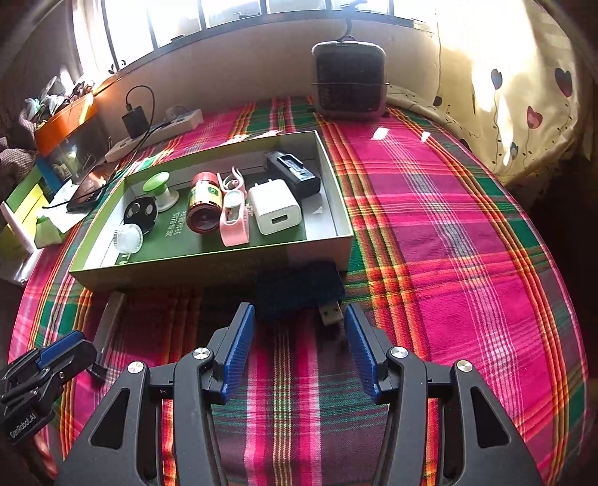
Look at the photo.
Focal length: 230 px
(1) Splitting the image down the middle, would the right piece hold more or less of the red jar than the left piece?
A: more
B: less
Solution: B
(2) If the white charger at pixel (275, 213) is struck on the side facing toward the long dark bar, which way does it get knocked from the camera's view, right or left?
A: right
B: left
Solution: A
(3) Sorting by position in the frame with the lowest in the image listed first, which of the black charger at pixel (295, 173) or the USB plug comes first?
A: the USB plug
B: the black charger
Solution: A
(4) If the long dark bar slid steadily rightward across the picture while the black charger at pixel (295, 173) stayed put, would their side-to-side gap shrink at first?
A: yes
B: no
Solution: A
